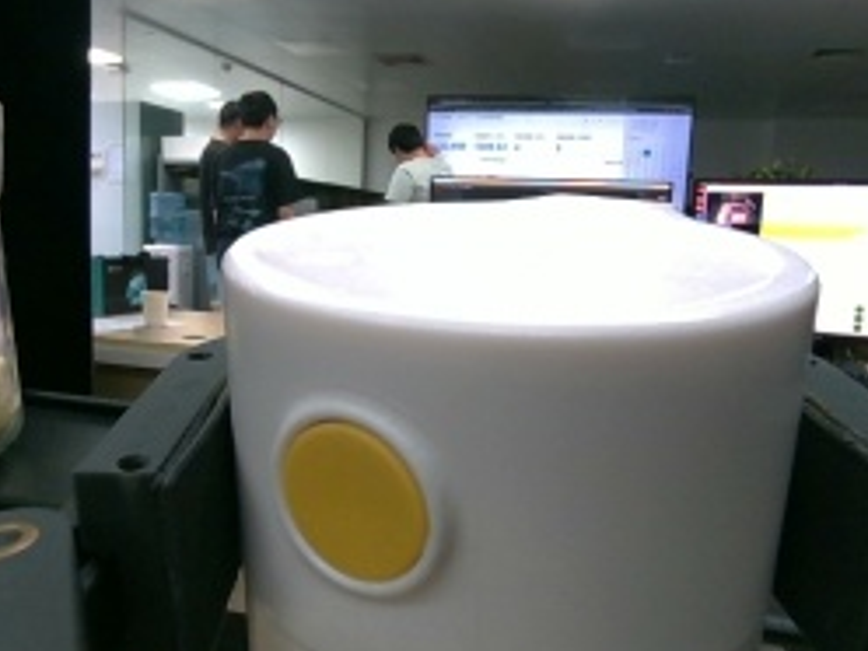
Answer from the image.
Q1. How far away does the yellow button at pixel (355, 502) sit from the point where this was shot?
1. 5.8 cm 2. 3.9 cm
A1. 1

Q2. How wide does the yellow button at pixel (355, 502) measure?
1. 2.6 cm 2. 1.3 cm
A2. 2

